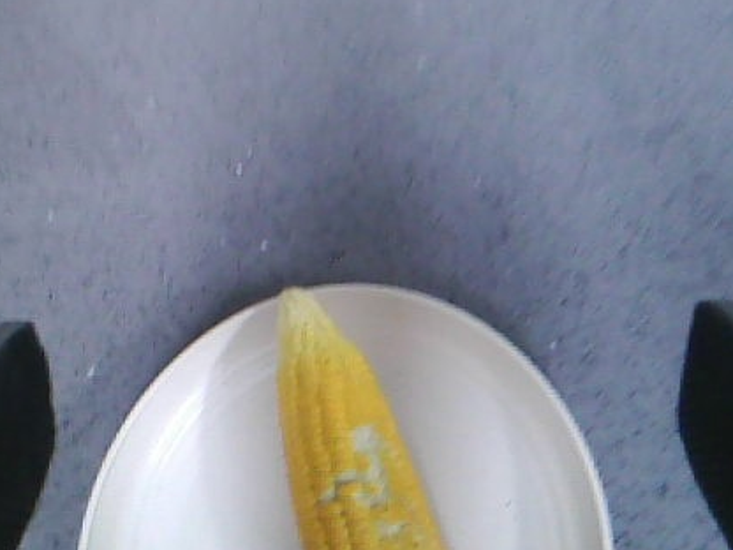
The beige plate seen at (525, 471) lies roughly 25.9 cm from the fingertips.
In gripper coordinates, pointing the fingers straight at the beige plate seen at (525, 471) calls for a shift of 6.8 cm right and 17.8 cm down.
